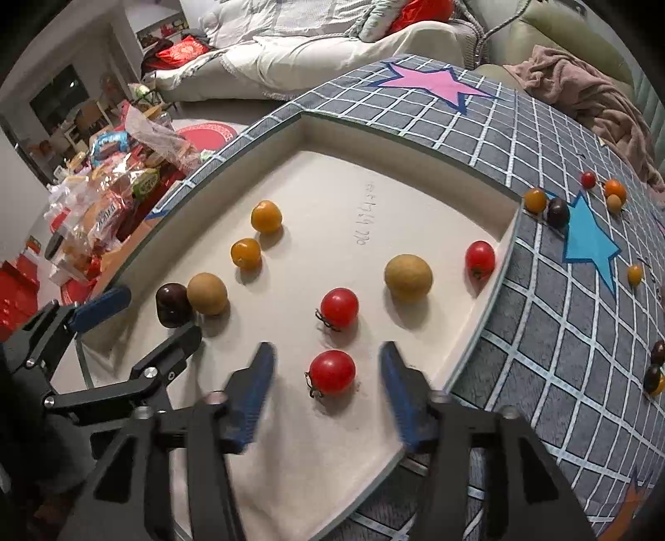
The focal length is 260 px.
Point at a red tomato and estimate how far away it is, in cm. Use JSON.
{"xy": [332, 372], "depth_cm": 11.5}
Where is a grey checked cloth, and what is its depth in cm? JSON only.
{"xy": [540, 316], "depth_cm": 12.9}
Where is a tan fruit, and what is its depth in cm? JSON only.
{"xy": [409, 272], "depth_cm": 12.9}
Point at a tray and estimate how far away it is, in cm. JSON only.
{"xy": [436, 179], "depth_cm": 17.1}
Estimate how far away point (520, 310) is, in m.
0.13
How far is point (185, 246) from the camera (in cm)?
18.8
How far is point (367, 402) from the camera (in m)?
0.12
